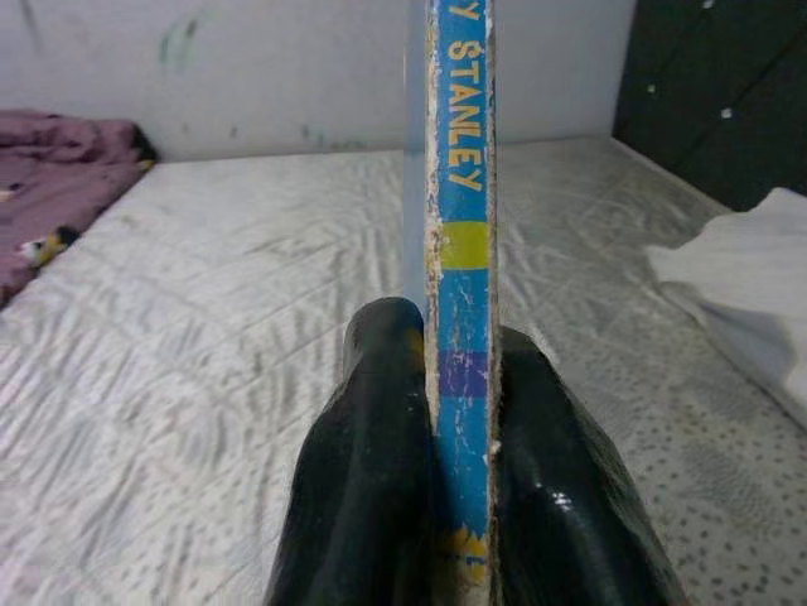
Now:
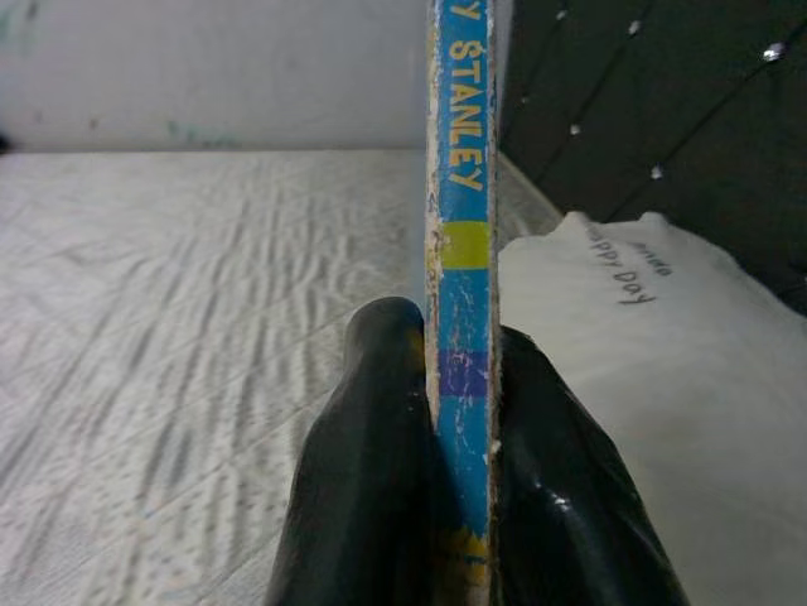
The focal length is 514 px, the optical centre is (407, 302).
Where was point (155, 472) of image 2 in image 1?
hidden
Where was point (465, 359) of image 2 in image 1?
moved
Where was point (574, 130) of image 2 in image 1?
[726, 114]
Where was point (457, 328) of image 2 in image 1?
moved
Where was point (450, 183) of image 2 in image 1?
moved
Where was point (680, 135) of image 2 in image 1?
out of view
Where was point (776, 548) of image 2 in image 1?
out of view
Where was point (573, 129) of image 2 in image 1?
[725, 113]
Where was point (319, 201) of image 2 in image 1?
hidden
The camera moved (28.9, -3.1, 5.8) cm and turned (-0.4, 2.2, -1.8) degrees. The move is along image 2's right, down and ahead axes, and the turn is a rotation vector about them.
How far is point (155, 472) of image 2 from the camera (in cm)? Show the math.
Match in image 1: hidden, so can't triangulate
Depth by eye: about 50.9 cm
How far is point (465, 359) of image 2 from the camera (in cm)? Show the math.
Match in image 1: it moved, so can't triangulate
Depth by eye: about 6.3 cm
